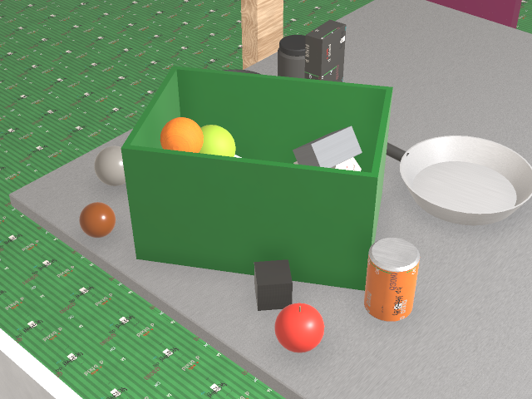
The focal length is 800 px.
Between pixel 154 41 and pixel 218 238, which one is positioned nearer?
pixel 218 238

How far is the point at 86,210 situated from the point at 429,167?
0.640m

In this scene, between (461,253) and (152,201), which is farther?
(461,253)

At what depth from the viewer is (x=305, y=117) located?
1.384m

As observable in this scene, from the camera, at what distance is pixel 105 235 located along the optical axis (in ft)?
4.441

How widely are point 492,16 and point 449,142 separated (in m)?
1.384

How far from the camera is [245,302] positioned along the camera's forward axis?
124.0 cm

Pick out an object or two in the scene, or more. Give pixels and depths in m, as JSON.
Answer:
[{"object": "ball", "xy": [97, 219], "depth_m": 1.325}, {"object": "cube", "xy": [273, 284], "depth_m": 1.194}]

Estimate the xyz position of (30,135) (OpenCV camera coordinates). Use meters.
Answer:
(-0.886, -0.242, 3.013)

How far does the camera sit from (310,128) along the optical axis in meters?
1.395

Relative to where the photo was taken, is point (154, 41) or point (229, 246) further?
point (154, 41)

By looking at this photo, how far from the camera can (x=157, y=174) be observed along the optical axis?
3.944 feet

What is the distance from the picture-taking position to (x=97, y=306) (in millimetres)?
2295

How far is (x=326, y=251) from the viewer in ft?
4.020

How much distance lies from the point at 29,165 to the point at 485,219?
1.932 metres

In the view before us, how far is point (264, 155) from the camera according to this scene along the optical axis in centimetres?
144.9

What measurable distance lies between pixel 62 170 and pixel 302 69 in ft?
1.747

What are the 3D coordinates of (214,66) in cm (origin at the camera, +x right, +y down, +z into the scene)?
(-21.9, -56.8, 342.9)
